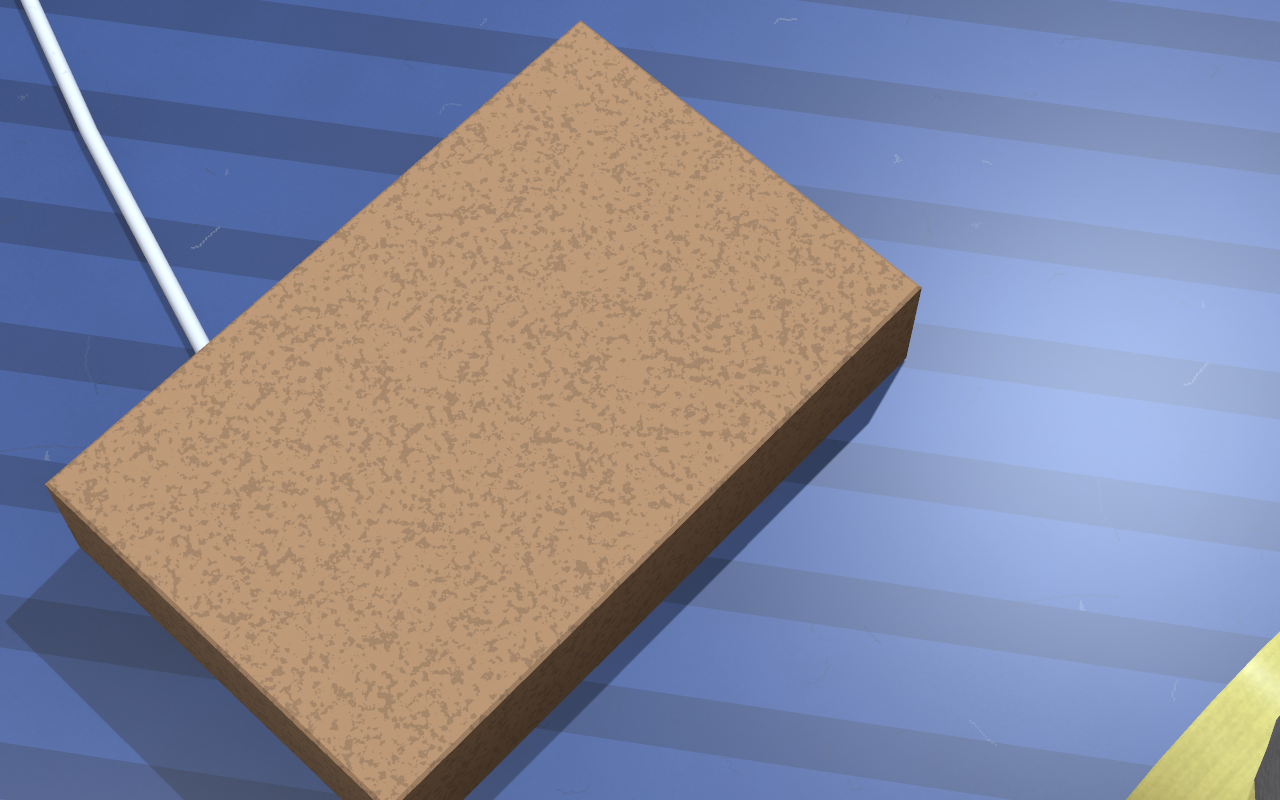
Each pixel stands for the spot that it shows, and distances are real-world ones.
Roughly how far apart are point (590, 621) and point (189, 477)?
89 mm

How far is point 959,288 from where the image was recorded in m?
0.547

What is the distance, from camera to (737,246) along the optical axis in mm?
512

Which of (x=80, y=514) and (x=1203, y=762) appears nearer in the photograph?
(x=1203, y=762)

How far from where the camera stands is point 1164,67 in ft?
1.884

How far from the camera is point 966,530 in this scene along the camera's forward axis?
520 millimetres

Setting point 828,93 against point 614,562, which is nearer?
point 614,562

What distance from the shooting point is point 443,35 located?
0.579 metres

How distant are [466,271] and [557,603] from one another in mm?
80

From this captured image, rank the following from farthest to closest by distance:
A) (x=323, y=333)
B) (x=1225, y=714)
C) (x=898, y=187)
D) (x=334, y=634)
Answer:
(x=898, y=187), (x=323, y=333), (x=334, y=634), (x=1225, y=714)

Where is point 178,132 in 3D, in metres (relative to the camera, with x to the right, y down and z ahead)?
(-0.111, -0.065, 0.566)

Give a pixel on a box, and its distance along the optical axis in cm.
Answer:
[488, 425], 49.3 cm

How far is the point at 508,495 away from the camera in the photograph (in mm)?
485

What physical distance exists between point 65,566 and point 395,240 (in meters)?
0.102

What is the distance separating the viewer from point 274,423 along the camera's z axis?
49.3cm

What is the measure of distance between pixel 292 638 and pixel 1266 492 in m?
0.218

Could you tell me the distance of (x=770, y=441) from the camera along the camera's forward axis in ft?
1.623

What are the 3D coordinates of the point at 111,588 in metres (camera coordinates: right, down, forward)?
(-0.116, 0.041, 0.513)
